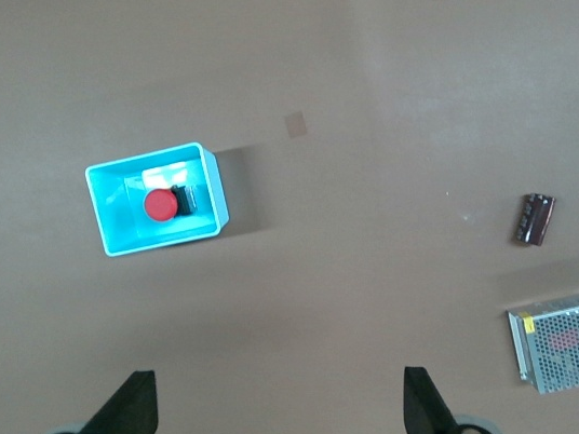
Looking at this photo, what's the depth of the spot at <232, 420>? Reply in plain English.
The z-distance from the camera to the spot at <232, 420> is 0.583 m.
Which lies at a shorter distance from the camera: the spot at <123, 429> or the spot at <310, 432>? Reply in plain English.
Measured from the camera, the closer of the spot at <123, 429> and the spot at <310, 432> is the spot at <123, 429>.
Check: the spot at <113, 320> nearer than 1.1 m to camera?
yes
Estimate the distance from the camera to the spot at <268, 98>. Reply in plain English.
From where the picture was taken, the spot at <268, 98> is about 0.535 m away.
Estimate depth: the spot at <553, 89>. Reply in plain English.
The depth of the spot at <553, 89> is 0.492 m.
What depth does the camera see the spot at <284, 3> at? Reply in plain English.
The distance from the camera to the spot at <284, 3> is 0.521 m.
